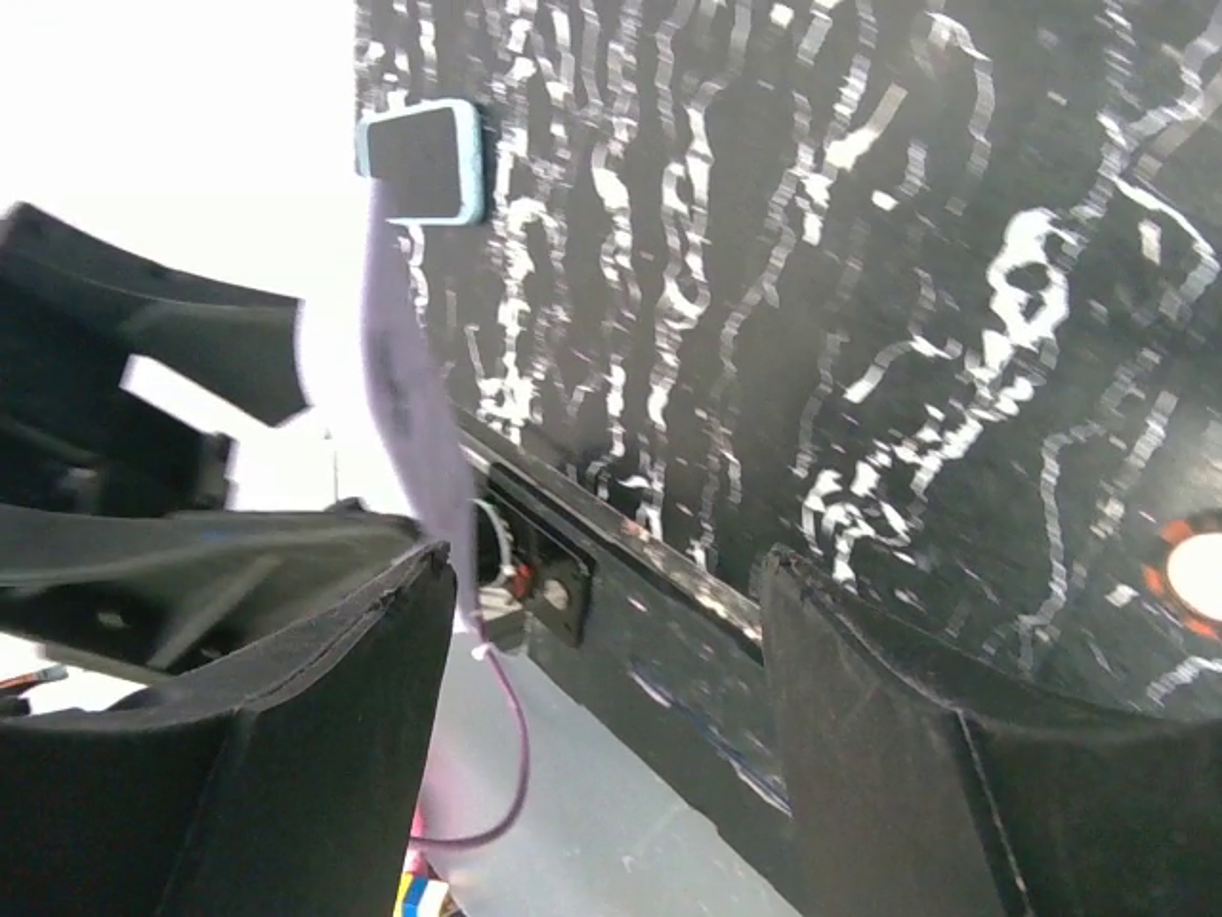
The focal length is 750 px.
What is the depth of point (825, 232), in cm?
30.6
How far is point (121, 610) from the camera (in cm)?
19.5
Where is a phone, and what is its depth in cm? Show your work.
Pixel: (422, 148)
Edges: (421, 104), (421, 224)
Apparent size = 224 − 104 = 120 px
Real size ≈ 7.7 cm
Depth = focal length × real size / apparent size = 750 × 7.7 / 120 = 48.1 cm
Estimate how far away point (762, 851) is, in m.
0.404
